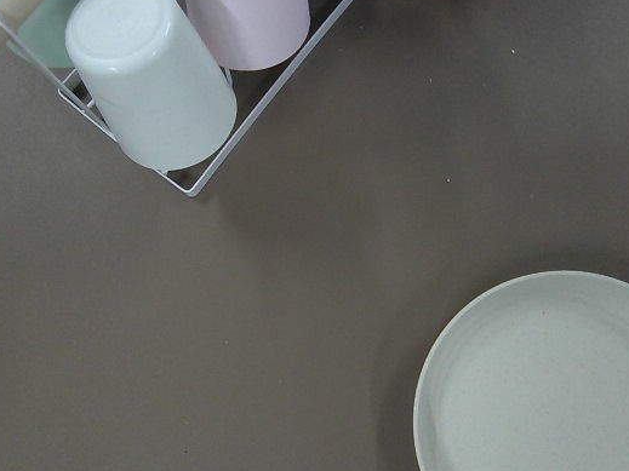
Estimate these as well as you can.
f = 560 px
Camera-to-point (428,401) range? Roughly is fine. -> About 0.37 metres.
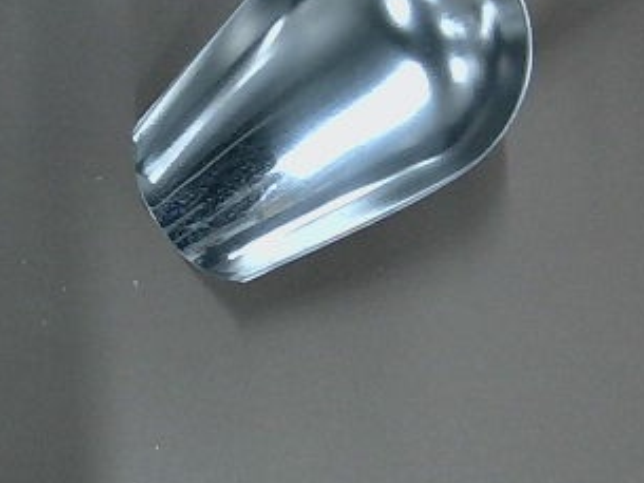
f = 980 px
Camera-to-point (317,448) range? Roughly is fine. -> About 0.37 metres.
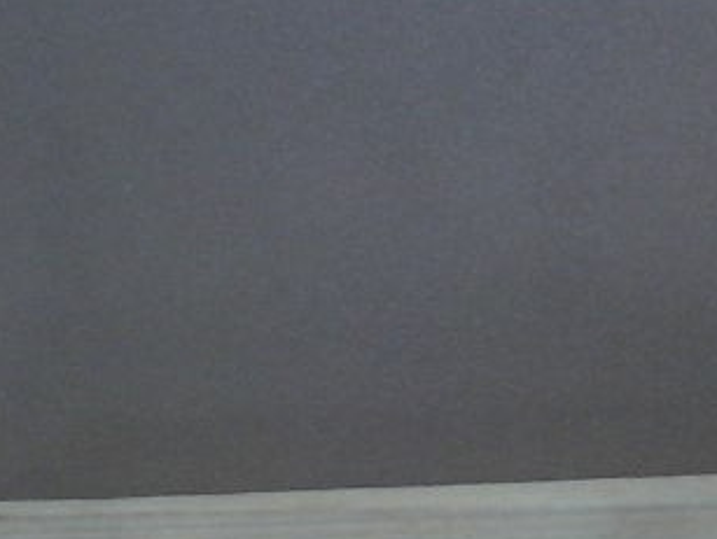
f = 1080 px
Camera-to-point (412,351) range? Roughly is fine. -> About 0.20 metres.
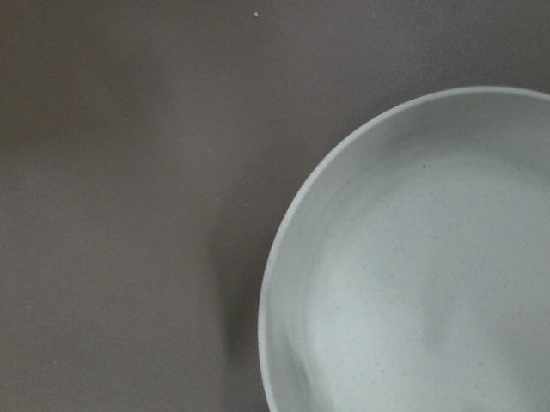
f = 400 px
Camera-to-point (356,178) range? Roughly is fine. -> About 0.17 metres.
